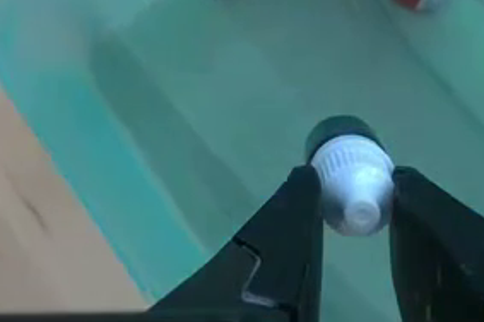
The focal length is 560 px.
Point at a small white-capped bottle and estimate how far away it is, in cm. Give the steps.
Pixel: (351, 178)
Edges: (320, 176), (390, 176)
Size in the image = 390 − 320 = 70 px
True size ≈ 1.3 cm
Distance from the camera = focal length × true size ÷ size in the image = 560 × 1.3 ÷ 70 = 10.4 cm
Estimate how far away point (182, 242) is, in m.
0.239
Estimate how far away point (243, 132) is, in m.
0.245
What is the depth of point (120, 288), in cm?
23.7
